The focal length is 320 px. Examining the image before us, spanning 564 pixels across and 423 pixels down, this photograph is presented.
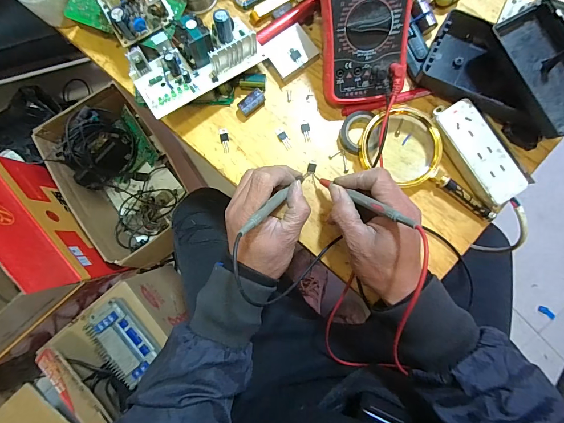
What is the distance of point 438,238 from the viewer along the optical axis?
1.243 feet

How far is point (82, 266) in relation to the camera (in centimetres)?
68.8

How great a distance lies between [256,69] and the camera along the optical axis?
15.52 inches

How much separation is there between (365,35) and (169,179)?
2.410ft

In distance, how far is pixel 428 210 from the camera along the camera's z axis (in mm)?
380

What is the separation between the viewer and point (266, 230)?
31.6 centimetres

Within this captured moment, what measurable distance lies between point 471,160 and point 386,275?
0.534ft

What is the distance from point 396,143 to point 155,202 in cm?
69.4

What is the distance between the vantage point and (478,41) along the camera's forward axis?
36.9cm

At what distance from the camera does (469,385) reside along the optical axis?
0.292 m

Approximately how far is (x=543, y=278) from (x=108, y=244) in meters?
1.146

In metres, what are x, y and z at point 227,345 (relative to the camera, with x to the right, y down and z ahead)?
(-0.056, 0.136, 0.328)

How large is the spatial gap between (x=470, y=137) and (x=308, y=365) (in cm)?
36.2

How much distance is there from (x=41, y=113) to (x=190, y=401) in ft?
3.108

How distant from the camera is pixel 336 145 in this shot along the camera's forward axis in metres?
0.388

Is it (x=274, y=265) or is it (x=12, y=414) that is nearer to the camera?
(x=274, y=265)

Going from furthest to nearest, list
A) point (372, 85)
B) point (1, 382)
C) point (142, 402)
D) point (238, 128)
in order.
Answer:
1. point (1, 382)
2. point (238, 128)
3. point (372, 85)
4. point (142, 402)

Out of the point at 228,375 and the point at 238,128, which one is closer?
the point at 228,375

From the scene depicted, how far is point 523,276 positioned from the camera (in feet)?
3.001

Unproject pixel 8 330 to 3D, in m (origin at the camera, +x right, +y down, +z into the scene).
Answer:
(-0.511, 0.221, 0.589)

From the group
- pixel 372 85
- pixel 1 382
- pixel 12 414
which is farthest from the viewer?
pixel 1 382

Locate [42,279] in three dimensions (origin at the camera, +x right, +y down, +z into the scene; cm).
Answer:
(-43.8, 12.4, 57.6)

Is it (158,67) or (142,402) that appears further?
(158,67)
